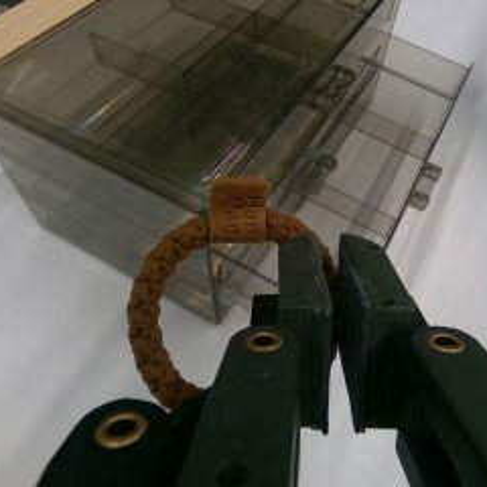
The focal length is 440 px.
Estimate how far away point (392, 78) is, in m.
0.331
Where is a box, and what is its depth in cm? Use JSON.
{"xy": [163, 96], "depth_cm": 24.4}
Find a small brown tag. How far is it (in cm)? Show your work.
Location: (238, 197)
Opposite edges: (238, 177), (238, 242)
Size in pixels = 242 − 177 = 65 px
True size ≈ 1.5 cm
Depth = focal length × true size / size in pixels = 440 × 1.5 / 65 = 10.2 cm
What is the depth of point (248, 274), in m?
0.197
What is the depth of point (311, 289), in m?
0.082
